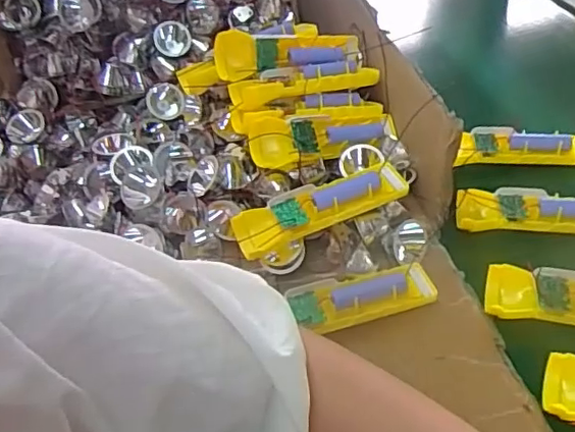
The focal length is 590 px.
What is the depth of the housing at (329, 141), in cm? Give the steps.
Endpoints: (247, 135), (394, 133)
Actual size ≈ 14.7 cm
Apparent size = √((394 - 247)² + (135 - 133)²) = 147 px
Distance = focal length · actual size / apparent size = 590 · 14.7 / 147 = 59.0 cm
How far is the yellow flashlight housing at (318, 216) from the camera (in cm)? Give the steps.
Endpoints: (235, 241), (397, 172)
Actual size ≈ 15.8 cm
Apparent size = √((397 - 235)² + (241 - 172)²) = 176 px
Distance = focal length · actual size / apparent size = 590 · 15.8 / 176 = 53.0 cm
